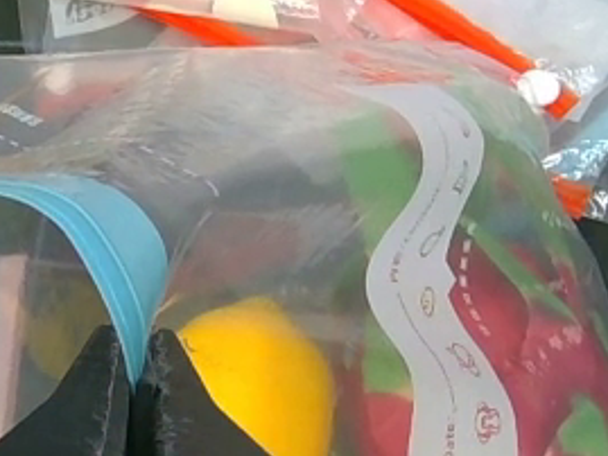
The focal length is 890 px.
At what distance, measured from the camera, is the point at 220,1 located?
372 millimetres

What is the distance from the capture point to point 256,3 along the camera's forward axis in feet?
1.211

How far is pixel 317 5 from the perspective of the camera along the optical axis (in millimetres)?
370

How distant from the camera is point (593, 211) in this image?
0.372 meters

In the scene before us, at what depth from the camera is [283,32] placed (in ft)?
1.231

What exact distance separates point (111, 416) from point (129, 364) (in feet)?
0.077

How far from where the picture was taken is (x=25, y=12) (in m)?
0.419

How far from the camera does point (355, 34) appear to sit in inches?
14.75

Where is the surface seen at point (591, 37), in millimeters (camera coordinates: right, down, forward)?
(113, -76, 380)

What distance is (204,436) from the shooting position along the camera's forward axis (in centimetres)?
9.6

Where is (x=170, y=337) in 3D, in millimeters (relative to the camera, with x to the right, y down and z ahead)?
(-21, 17, 136)
